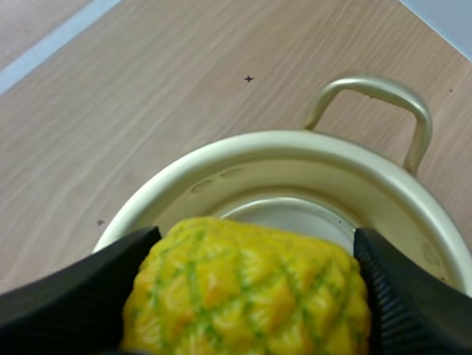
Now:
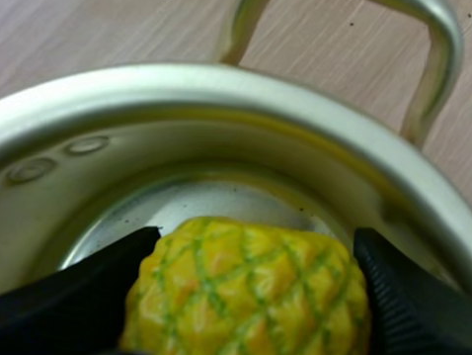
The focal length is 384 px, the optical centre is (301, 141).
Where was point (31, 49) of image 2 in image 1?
[164, 115]
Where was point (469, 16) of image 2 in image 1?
[451, 91]
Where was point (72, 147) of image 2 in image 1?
[224, 174]
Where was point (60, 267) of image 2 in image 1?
hidden
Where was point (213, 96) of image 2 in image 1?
[305, 147]
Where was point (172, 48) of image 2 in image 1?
[253, 114]
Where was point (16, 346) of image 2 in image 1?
on the gripper
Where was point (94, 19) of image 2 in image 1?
[204, 96]
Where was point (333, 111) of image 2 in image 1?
[366, 154]
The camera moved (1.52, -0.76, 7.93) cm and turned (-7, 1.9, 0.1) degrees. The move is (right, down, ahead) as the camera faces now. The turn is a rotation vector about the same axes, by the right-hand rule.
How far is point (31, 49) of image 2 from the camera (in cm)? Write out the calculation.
In image 1: (164, 115)
Lens distortion: small
Without the rotation = (164, 115) rotated by (7, -1.9, -0.1) degrees = (147, 67)
Parallax in x = 147 - 31 = 116 px
Pixels from centre = 147 - 301 = -154 px
Depth = (focal length * move right - pixels from centre * move ahead) / parallax = (384 * 1.52 - (-154) * 7.93) / 116 = (583.68 - (-1221.22)) / 116 = 1804.9 / 116 = 15.6 cm
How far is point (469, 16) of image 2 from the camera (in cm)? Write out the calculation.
In image 1: (451, 91)
Lens distortion: small
Without the rotation = (451, 91) rotated by (7, -1.9, -0.1) degrees = (440, 43)
Parallax in x = 440 - 469 = -29 px
Pixels from centre = 440 - 301 = 139 px
Depth = (focal length * move right - pixels from centre * move ahead) / parallax = (384 * 1.52 - 139 * 7.93) / (-29) = (583.68 - 1102.27) / (-29) = -518.59 / (-29) = 17.9 cm
